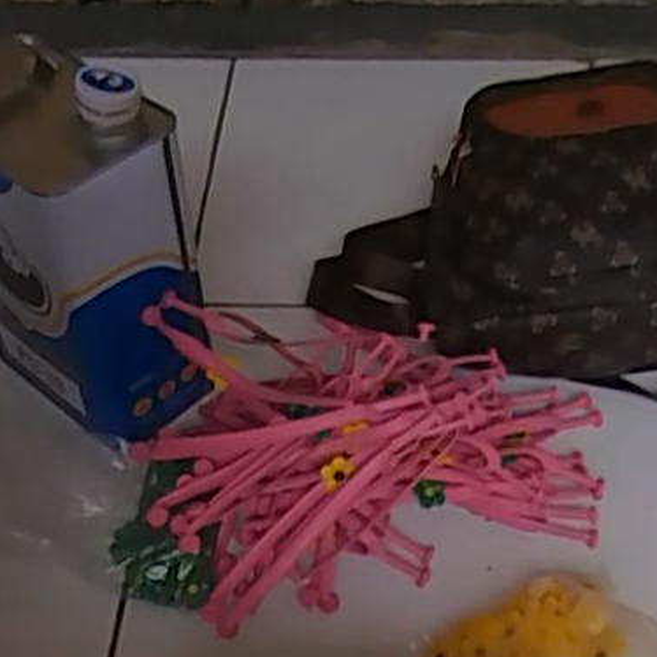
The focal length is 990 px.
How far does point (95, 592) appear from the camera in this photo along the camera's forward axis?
2.001ft

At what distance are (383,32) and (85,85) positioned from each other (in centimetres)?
53.6

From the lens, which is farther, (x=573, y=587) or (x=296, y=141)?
(x=296, y=141)

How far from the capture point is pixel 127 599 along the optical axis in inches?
24.43

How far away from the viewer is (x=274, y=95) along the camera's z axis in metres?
1.07

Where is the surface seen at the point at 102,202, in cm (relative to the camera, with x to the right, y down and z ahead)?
(-13.5, -7.5, 59.4)

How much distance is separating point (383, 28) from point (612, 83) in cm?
34.7

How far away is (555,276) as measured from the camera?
0.67m

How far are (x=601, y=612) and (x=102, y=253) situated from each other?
374 millimetres

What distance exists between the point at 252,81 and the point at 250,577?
2.009 feet

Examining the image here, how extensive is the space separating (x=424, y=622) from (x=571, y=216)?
28.9 centimetres

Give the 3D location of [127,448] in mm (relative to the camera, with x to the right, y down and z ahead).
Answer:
(-132, 79, 650)

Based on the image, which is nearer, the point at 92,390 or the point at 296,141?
the point at 92,390

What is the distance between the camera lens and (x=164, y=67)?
1.05m

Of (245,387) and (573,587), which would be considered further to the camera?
(245,387)

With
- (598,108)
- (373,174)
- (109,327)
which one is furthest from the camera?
(373,174)

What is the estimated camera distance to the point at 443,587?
25.36 inches

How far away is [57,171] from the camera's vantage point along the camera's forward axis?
0.60 metres

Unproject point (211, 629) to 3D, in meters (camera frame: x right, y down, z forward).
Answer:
(-0.073, 0.188, 0.614)

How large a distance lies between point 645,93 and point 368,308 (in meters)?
0.26

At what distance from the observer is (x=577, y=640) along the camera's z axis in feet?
1.95

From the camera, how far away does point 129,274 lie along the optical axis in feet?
2.08

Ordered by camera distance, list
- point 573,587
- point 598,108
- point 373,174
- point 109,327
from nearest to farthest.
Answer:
point 573,587, point 109,327, point 598,108, point 373,174
